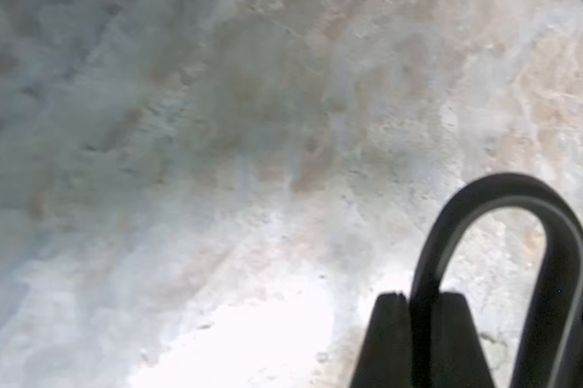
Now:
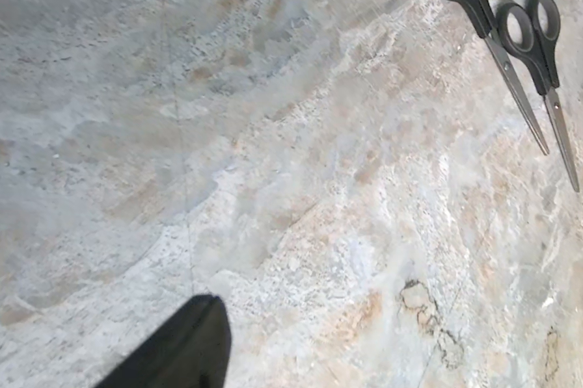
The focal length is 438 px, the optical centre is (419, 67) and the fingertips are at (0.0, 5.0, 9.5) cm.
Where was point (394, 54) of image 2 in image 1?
out of view
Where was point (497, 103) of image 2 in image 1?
out of view
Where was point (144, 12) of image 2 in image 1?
out of view
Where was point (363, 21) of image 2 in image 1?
out of view
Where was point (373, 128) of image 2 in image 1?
[310, 101]
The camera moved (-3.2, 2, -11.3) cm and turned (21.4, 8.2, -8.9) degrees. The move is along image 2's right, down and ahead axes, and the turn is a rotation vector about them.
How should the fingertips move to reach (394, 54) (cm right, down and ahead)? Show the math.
Match in image 1: out of view, so can't triangulate
Estimated depth ≈ 24.3 cm
Right of the camera = (x − centre x) × depth / focal length = (394 − 419) × 24.3 / 438 = -1.4 cm
Down from the camera = (y − centre y) × depth / focal length = (54 − 67) × 24.3 / 438 = -0.7 cm
Offset = (right, down, depth) − fingertips = (-1.4, -0.7, 24.3) − (0.0, 5.0, 9.5) = (-1.4, -5.7, 14.8) cm
Is that point where the fingertips would close? no
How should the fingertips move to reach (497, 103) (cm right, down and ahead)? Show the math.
Match in image 1: out of view, so can't triangulate
Estimated depth ≈ 28.6 cm
Right of the camera ≈ 5.1 cm
Down from the camera ≈ 2.2 cm
Offset = (right, down, depth) − fingertips = (5.1, 2.2, 28.6) − (0.0, 5.0, 9.5) = (5.1, -2.8, 19.1) cm
Is that point where the fingertips would close? no
